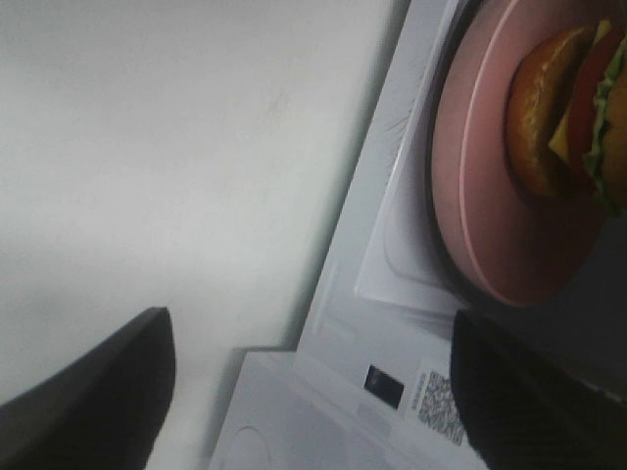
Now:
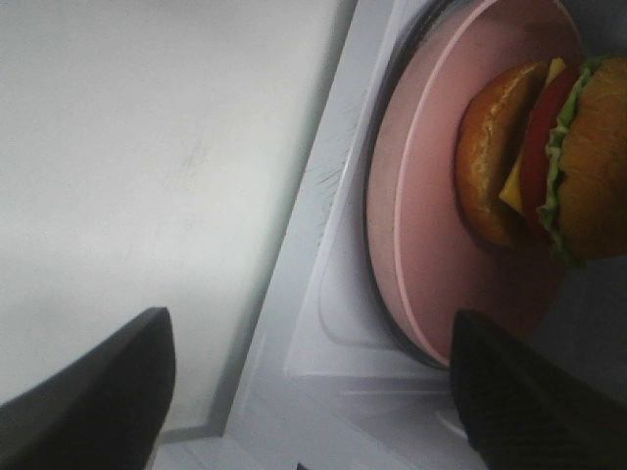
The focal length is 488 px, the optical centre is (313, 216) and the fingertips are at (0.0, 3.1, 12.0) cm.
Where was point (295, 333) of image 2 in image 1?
[364, 259]
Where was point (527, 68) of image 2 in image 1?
[575, 30]
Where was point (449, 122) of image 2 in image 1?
[504, 78]
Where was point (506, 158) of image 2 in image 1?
[555, 111]
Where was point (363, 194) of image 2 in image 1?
[428, 138]
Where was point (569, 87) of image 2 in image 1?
[616, 45]
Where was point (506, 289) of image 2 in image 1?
[545, 241]
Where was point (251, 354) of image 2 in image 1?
[322, 281]
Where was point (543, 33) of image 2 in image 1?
[590, 0]
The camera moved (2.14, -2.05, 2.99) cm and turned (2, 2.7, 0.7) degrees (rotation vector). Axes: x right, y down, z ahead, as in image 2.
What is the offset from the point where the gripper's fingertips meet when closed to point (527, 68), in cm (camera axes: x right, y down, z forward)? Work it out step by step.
Same point in image 1: (575, 30)
Lens distortion: small
With the camera's turn undone = (575, 30) rotated by (-2, -2.7, -0.7) degrees = (541, 50)
Shift in y = 50 − 68 = -18 px
Pixels from centre = 50 − 216 = -166 px
Depth = (focal length × move down − pixels from centre × move ahead) ÷ shift = (488 × (-2.05) − (-166) × 2.99) ÷ (-18) = (-1000.4 − (-496.34)) ÷ (-18) = -504.06 ÷ (-18) = 28.0 cm
Right of the camera = (x − centre x) × depth ÷ focal length = (527 − 313) × 28.0 ÷ 488 = 12.3 cm
Down from the camera = (y − centre y) × depth ÷ focal length = (68 − 216) × 28.0 ÷ 488 = -8.5 cm
Offset = (right, down, depth) − fingertips = (12.3, -8.5, 28.0) − (0.0, 3.1, 12.0) = (12.3, -11.6, 16.0) cm
Would closing now pinch that exact spot? no
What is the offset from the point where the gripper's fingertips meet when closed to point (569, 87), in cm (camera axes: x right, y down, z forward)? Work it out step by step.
Same point in image 1: (616, 45)
Lens distortion: small
With the camera's turn undone = (616, 45) rotated by (-2, -2.7, -0.7) degrees = (580, 65)
Shift in y = 65 − 87 = -22 px
Pixels from centre = 65 − 216 = -151 px
Depth = (focal length × move down − pixels from centre × move ahead) ÷ shift = (488 × (-2.05) − (-151) × 2.99) ÷ (-22) = (-1000.4 − (-451.49)) ÷ (-22) = -548.91 ÷ (-22) = 25.0 cm
Right of the camera ≈ 13.0 cm
Down from the camera ≈ -6.5 cm
Offset = (right, down, depth) − fingertips = (13.0, -6.5, 25.0) − (0.0, 3.1, 12.0) = (13.0, -9.6, 13.0) cm
Would closing now pinch that exact spot? no
